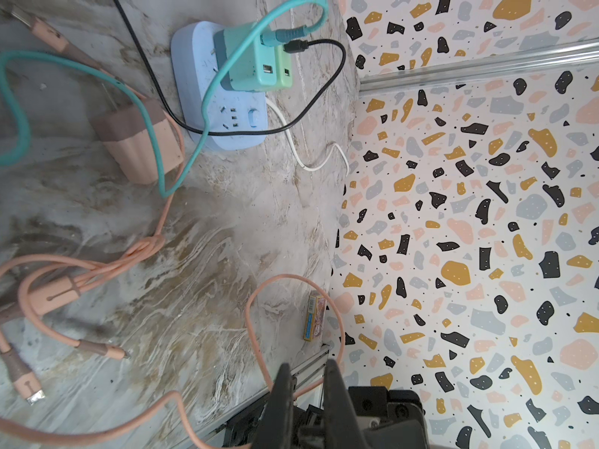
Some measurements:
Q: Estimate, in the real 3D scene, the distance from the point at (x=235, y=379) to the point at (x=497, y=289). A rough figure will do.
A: About 61 cm.
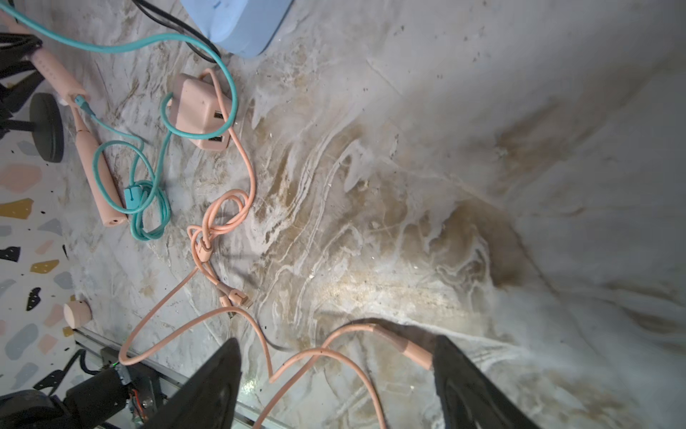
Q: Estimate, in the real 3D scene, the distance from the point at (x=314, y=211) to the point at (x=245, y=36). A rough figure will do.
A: About 12 cm.
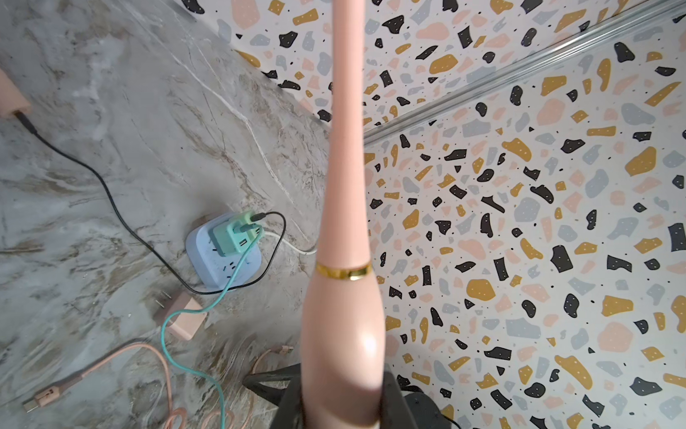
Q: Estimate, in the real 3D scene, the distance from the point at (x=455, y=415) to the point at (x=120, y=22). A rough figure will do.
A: About 99 cm.
